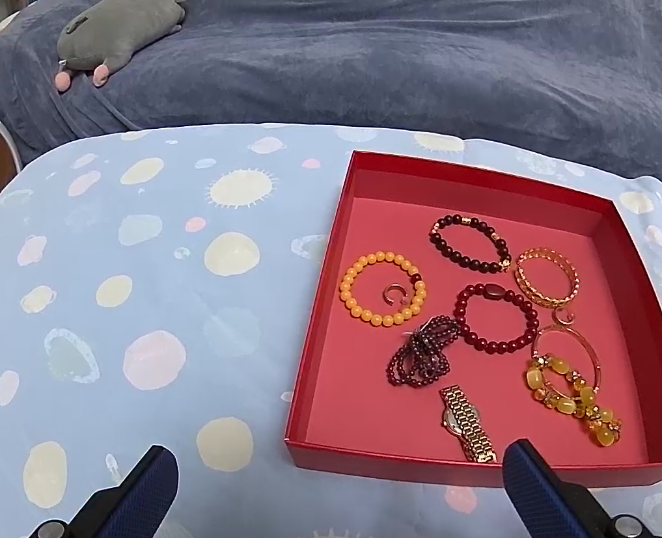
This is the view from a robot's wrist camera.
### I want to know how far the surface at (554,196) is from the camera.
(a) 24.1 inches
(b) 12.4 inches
b

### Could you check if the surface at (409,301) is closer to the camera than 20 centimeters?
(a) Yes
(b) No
b

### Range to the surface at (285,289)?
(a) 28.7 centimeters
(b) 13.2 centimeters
a

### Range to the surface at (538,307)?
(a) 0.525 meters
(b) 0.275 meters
b

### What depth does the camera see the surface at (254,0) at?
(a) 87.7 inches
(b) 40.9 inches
b

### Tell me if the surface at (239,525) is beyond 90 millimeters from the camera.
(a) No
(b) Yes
b

